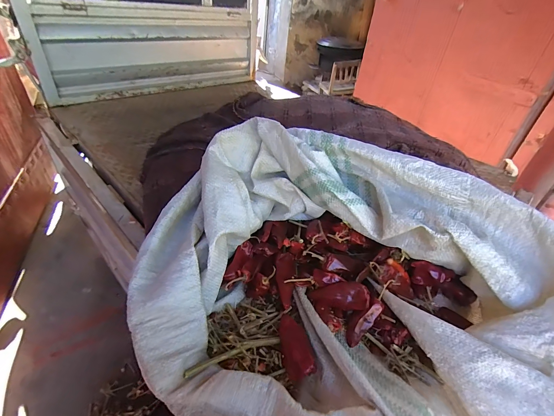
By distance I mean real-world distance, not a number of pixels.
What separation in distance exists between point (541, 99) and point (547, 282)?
1174 millimetres

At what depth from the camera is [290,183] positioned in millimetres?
457

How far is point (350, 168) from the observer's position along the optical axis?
456 mm

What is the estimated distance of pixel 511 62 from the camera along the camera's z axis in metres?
1.198

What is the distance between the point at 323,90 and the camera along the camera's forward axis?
2.542 meters

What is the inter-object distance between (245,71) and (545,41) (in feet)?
3.873

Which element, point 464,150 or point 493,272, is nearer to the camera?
point 493,272

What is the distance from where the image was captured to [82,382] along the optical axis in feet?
2.710

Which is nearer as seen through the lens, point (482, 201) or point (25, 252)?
point (482, 201)

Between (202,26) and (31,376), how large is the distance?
1.291m

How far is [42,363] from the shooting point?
2.871 feet

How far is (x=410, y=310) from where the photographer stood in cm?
38.9

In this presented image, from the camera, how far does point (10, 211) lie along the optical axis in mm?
1095

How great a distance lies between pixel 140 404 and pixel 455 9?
188.6 centimetres

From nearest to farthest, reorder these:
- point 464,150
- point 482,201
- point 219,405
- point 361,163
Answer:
point 219,405
point 482,201
point 361,163
point 464,150

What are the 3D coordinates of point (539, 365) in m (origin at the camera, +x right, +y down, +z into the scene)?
(0.304, 0.182, 0.338)

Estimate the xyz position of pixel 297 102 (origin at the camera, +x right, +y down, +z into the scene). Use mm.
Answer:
(43, -222, 613)

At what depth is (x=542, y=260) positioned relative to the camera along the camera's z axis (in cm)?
37.4

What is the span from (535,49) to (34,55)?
172.7cm

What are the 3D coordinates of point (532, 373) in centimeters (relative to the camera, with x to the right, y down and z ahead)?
(28.1, 18.2, 32.1)

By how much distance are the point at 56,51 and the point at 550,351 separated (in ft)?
4.288

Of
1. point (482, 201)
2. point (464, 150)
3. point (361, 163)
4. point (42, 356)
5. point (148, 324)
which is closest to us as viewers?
point (148, 324)

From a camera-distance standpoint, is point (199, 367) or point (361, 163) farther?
point (361, 163)
